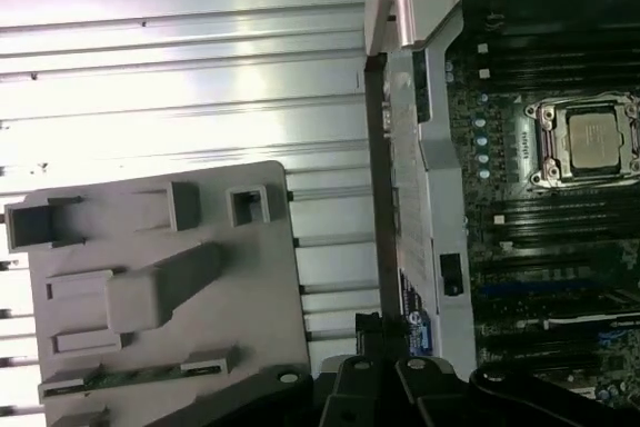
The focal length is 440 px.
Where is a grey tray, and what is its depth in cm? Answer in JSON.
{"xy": [261, 261], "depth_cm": 36.2}
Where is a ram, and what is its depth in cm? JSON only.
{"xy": [146, 377], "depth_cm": 34.8}
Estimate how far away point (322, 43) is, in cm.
37.6
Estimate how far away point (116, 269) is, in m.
0.36
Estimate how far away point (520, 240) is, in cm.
35.5
